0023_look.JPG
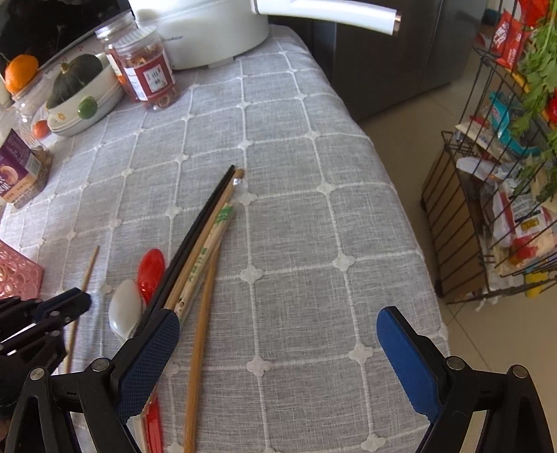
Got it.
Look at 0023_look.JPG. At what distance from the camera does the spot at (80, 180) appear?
About 10.4 inches.
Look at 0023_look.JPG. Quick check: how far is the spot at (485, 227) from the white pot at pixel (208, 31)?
About 20.1 inches.
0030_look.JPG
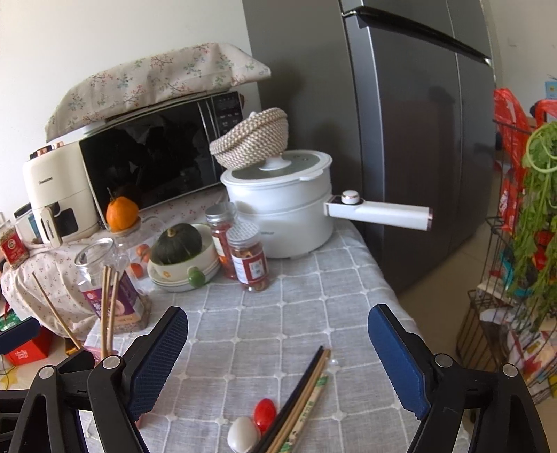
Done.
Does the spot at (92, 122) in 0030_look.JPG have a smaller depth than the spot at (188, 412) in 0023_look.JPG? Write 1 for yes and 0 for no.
0
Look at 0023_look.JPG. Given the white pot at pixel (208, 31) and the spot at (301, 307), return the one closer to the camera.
The spot at (301, 307).
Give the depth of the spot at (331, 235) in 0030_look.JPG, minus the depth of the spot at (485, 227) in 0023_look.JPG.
11.4 inches.
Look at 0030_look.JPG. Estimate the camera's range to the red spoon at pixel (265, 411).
About 10.3 inches.
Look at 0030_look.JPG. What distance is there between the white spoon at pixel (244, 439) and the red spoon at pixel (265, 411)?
About 1.9 inches.
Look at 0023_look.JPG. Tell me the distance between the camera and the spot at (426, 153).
About 25.1 inches.
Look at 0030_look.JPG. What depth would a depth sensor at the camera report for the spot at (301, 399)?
About 10.6 inches.
